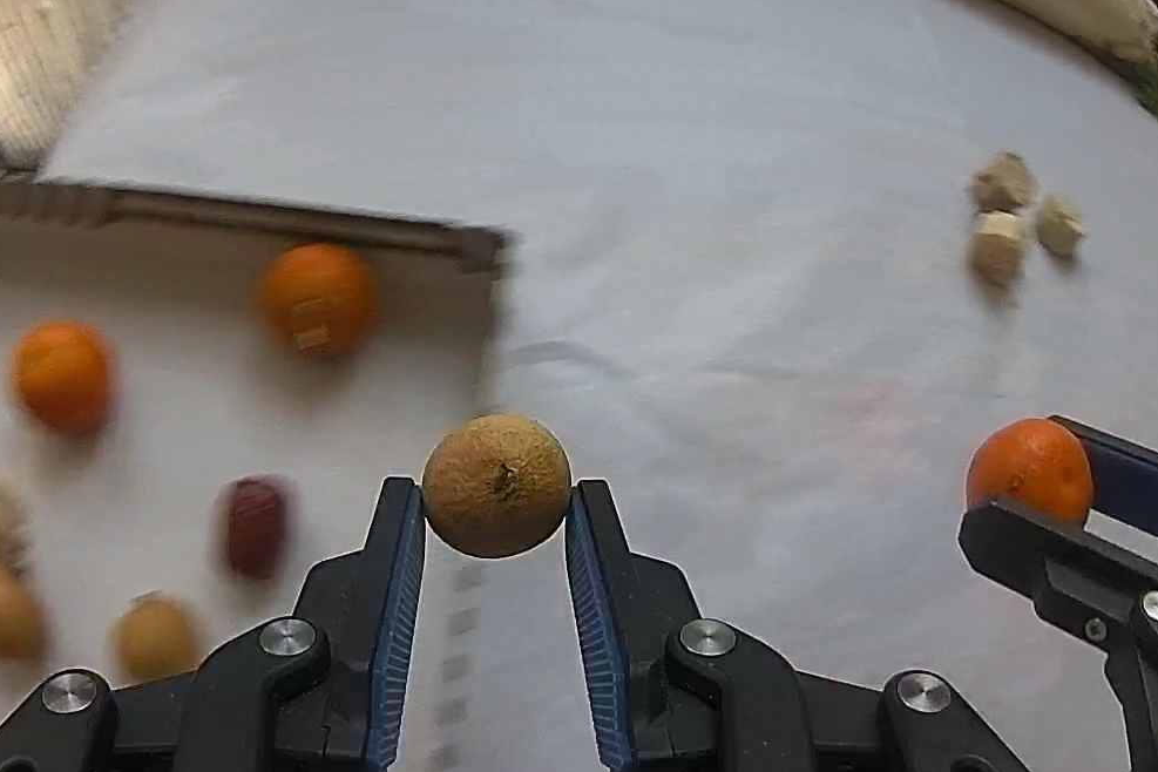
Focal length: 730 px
Imagine showing someone this image flipped left-to-right; which object would they see farther right, the brown fruit at column 496, row 485 or the orange at column 60, row 363?
Answer:
the orange
Camera's view: is leftward or rightward the way to push the brown fruit at column 496, row 485 so it ends up touching the orange at column 60, row 363?
Answer:
leftward
Swinging the camera to the left, is the small yellow-brown fruit at column 1, row 617 lost from view later or earlier than the middle of the current shot?
Answer:
later
If I add a logo on one half, which half keeps it off the small yellow-brown fruit at column 1, row 617, right or left?
Answer:
right
If a grayscale depth render shows close things white and distant things black, which would be whiter, the brown fruit at column 496, row 485 or the orange at column 60, row 363?
Answer:
the brown fruit
